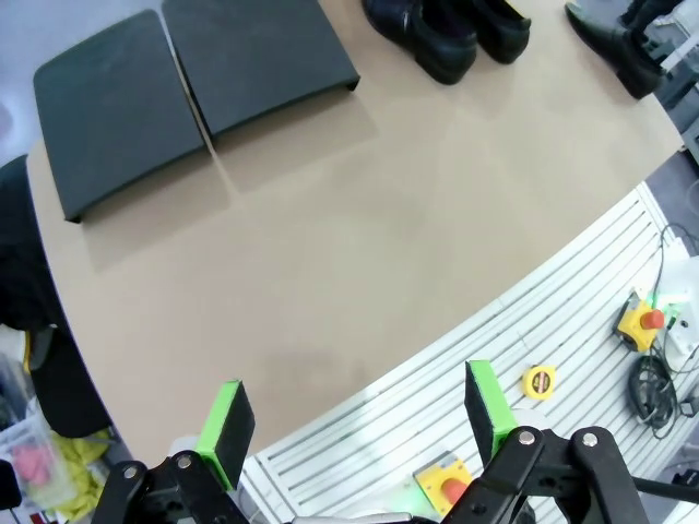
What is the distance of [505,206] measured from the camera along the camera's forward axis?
21.67 inches

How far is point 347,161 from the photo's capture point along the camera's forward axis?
0.537m

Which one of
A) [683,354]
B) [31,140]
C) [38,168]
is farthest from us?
[31,140]

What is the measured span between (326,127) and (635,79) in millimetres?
669

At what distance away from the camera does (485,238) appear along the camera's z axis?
21.11 inches

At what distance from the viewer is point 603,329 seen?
0.676 m

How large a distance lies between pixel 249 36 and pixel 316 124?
0.529ft

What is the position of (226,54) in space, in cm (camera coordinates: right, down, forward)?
(-16.6, -28.6, 45.8)

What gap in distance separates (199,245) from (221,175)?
101 millimetres

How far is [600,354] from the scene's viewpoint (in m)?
0.665

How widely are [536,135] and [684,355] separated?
24.53 inches

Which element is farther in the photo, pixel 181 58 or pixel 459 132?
pixel 459 132

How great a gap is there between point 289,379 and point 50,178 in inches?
18.90

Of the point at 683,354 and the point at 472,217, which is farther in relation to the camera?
the point at 683,354

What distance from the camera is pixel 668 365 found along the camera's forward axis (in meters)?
0.648

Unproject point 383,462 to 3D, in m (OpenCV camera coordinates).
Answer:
(0.053, 0.314, 0.592)

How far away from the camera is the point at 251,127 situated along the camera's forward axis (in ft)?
1.746

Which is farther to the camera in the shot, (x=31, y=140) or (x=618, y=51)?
(x=31, y=140)

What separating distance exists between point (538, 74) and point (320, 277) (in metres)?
0.549

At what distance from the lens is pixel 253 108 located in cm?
46.8

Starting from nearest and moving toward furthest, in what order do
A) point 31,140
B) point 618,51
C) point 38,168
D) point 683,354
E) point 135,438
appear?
point 135,438 < point 38,168 < point 618,51 < point 683,354 < point 31,140

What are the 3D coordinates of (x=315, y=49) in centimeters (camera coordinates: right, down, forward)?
(-5.0, -29.8, 48.3)

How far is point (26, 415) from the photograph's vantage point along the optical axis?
3.364 ft
